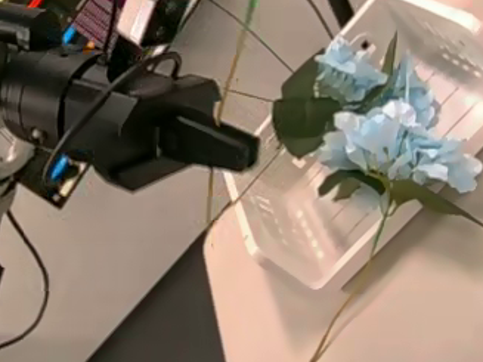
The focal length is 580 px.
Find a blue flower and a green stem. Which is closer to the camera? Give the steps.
Blue flower: at (343, 74), depth ≈ 73.1 cm
Green stem: at (387, 212), depth ≈ 65.6 cm
Compare the depths: 65.6 < 73.1
Answer: green stem
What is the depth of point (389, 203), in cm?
65.4
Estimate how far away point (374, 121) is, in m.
0.641
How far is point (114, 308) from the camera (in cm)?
292.3
